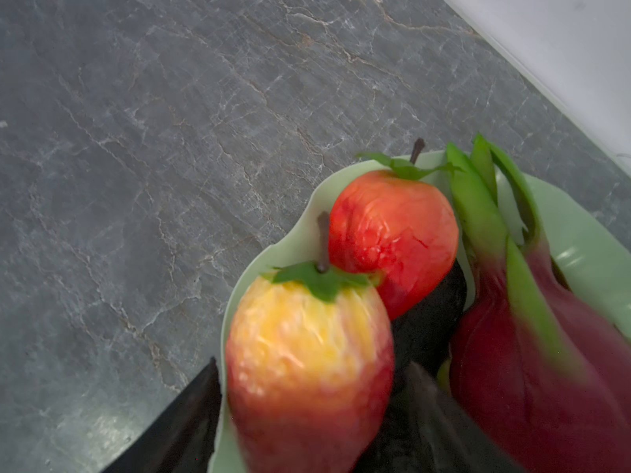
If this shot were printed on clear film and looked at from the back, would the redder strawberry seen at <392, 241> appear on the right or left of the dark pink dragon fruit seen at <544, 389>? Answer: Right
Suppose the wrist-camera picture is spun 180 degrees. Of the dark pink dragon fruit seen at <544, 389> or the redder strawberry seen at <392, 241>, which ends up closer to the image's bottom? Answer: The redder strawberry
